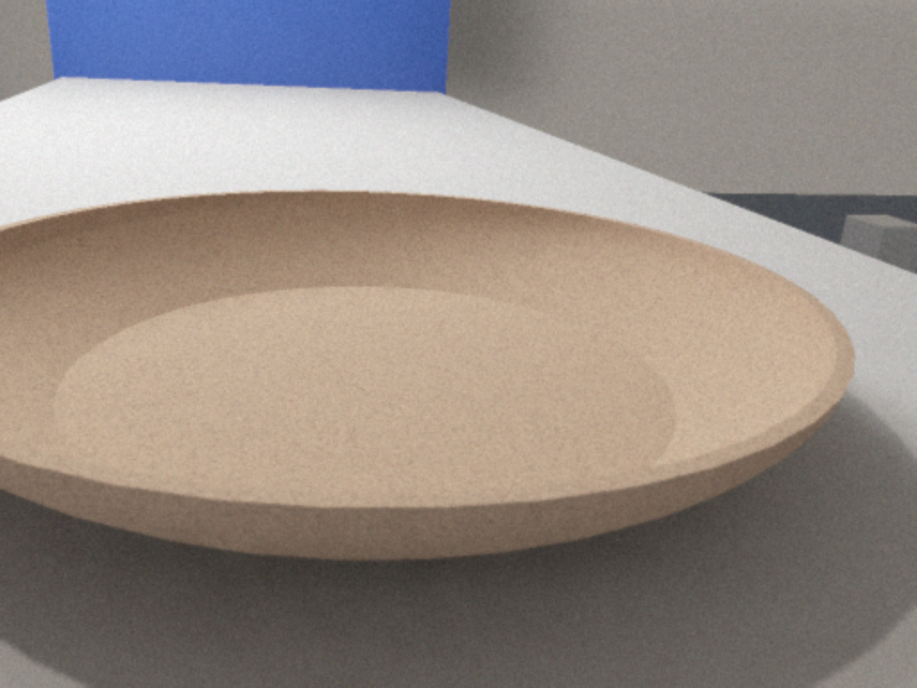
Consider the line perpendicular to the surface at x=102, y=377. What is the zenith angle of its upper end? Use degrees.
0
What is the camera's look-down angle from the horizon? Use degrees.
21
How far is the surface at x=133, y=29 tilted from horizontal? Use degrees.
90
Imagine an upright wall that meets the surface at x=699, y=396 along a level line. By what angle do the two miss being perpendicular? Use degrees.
28
